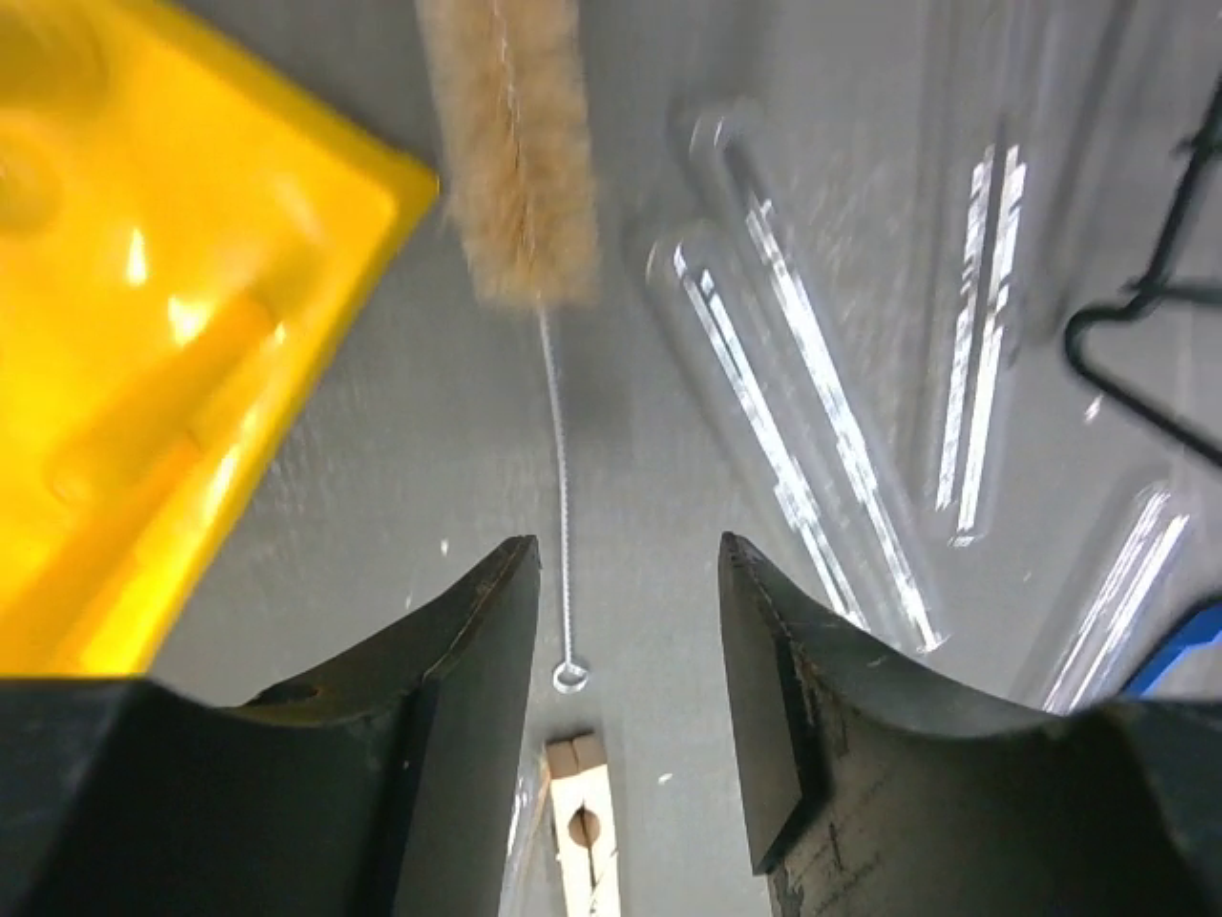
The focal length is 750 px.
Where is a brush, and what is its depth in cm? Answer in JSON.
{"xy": [506, 81], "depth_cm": 13.9}
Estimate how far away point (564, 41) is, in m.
0.137
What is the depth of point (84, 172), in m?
0.125
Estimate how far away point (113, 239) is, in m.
0.130
